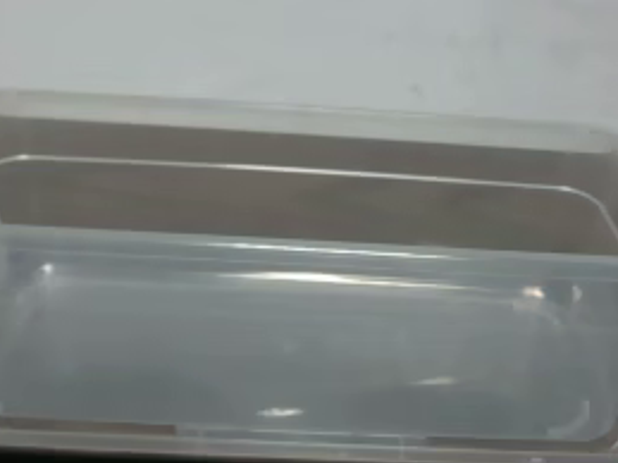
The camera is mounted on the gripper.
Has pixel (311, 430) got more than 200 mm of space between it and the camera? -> yep
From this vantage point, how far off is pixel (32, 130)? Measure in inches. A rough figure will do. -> Somewhere near 15 in.
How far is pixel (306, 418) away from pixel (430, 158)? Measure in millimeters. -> Roughly 145 mm.
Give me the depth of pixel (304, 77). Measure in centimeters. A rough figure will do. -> I'd say 59 cm.
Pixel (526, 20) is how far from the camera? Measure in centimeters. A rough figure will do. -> Its depth is about 55 cm.
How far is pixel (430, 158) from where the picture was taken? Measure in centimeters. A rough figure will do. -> It's roughly 38 cm from the lens.
